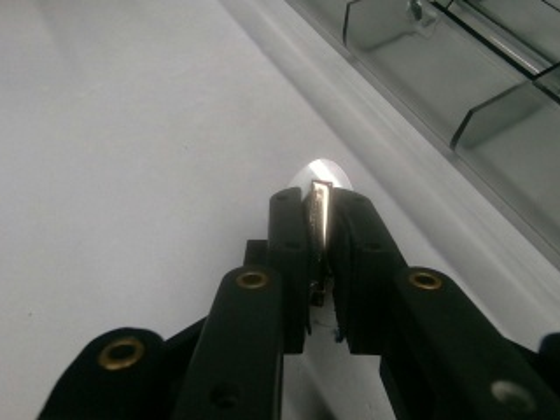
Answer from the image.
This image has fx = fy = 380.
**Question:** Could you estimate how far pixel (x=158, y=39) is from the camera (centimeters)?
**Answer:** The depth is 16.3 centimeters.

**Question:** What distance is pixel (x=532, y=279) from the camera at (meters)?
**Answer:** The depth is 0.109 meters.

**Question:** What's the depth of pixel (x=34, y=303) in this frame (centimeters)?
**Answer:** 10.9 centimeters, roughly.

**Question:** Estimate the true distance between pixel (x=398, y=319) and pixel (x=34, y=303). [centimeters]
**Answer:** Straight line: 10.2 centimeters.

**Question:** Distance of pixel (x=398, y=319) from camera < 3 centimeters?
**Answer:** no

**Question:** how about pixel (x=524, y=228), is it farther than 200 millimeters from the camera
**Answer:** no

